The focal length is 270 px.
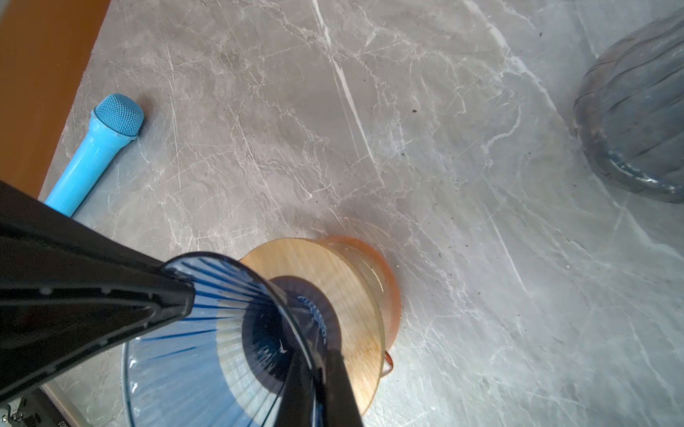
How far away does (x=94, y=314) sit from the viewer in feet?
0.326

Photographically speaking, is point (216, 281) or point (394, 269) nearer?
point (216, 281)

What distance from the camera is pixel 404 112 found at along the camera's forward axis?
0.791 feet

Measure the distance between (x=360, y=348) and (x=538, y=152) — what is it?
190mm

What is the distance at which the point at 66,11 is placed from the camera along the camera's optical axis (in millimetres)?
366

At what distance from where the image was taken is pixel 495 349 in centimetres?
20.5

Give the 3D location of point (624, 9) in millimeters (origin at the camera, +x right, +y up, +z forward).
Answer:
(203, 138, 206)

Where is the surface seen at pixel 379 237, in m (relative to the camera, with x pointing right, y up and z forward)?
(0.032, -0.019, 0.236)

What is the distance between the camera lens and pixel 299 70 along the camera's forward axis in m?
0.276

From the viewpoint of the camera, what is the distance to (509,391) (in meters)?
0.200

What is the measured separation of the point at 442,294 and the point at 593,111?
5.88 inches

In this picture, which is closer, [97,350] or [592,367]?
[97,350]

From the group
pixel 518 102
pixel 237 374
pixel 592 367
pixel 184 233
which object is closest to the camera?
pixel 237 374

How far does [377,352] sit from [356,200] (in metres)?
0.135

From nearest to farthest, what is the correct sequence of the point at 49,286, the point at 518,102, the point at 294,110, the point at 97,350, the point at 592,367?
the point at 49,286, the point at 97,350, the point at 592,367, the point at 518,102, the point at 294,110

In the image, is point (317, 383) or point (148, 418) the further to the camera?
point (148, 418)

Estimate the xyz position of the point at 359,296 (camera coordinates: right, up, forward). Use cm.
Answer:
(0.8, -3.9, 13.5)

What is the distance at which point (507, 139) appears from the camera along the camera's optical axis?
217mm

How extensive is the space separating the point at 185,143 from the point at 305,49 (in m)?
0.175

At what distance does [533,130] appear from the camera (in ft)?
0.700

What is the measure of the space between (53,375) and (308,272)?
103 mm

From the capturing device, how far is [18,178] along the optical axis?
376mm

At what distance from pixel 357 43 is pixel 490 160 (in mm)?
160
